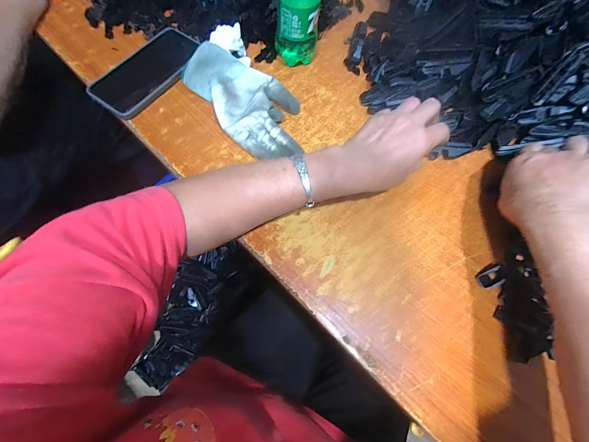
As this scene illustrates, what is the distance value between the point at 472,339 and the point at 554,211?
0.15 m

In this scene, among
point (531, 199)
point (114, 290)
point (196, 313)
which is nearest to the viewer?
point (114, 290)

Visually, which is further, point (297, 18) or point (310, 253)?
point (297, 18)

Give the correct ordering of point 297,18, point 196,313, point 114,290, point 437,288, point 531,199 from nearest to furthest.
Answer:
point 114,290
point 531,199
point 437,288
point 297,18
point 196,313

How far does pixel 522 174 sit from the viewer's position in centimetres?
28.1

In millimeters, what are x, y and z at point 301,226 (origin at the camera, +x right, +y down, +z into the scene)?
(8, 6, 327)

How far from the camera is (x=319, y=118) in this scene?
389 mm

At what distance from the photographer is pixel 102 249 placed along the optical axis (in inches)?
7.23

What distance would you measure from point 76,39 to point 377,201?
525 mm

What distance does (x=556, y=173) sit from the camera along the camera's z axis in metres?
0.26

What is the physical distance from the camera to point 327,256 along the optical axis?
1.036 feet

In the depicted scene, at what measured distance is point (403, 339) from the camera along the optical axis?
28.7 cm

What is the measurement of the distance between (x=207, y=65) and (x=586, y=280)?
1.535 ft

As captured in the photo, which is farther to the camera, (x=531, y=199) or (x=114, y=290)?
(x=531, y=199)

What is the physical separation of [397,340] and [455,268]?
11.4cm

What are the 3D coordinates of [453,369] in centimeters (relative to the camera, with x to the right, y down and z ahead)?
(16.7, 15.5, 27.9)

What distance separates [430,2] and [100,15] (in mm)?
537

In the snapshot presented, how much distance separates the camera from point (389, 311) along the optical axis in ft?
0.97

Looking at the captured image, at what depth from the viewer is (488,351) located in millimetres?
286

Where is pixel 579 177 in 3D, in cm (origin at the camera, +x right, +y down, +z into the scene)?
(27.1, -4.1, 25.3)

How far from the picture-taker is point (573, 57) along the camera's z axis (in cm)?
34.7

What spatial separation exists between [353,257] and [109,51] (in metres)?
0.48

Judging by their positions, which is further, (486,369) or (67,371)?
(486,369)
